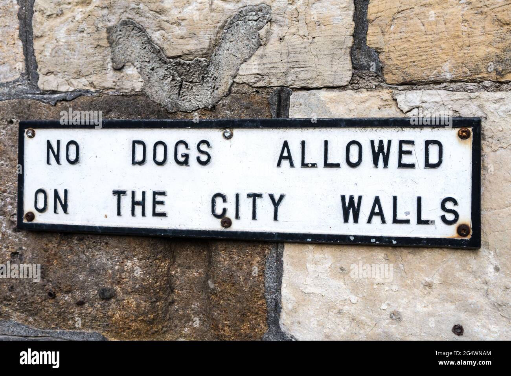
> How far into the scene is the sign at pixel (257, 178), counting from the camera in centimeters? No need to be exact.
75 cm
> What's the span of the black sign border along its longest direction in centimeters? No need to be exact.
59 cm
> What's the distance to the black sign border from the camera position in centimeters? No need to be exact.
75 cm
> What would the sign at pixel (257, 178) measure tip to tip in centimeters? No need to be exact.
60 cm
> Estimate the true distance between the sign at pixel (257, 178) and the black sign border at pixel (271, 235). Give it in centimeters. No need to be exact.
8 cm
